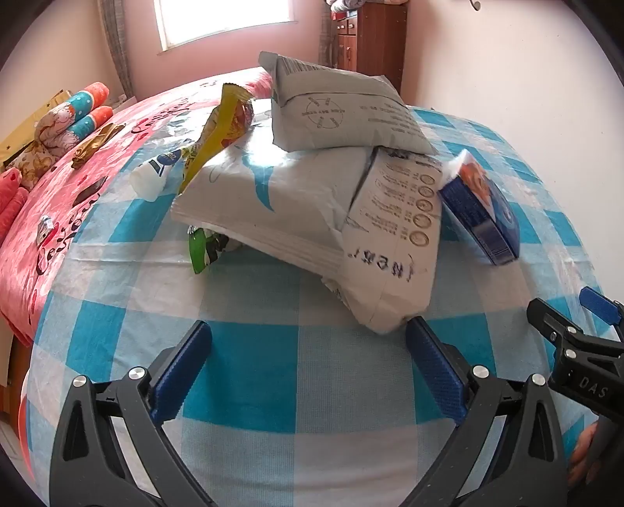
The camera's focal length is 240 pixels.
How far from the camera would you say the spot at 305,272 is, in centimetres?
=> 13.5 centimetres
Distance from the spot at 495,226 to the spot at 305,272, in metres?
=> 0.122 metres
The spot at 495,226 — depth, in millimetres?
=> 113 millimetres
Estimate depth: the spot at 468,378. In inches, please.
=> 2.4 inches
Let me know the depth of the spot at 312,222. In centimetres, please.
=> 10.5 centimetres
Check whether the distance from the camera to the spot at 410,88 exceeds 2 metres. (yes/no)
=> No
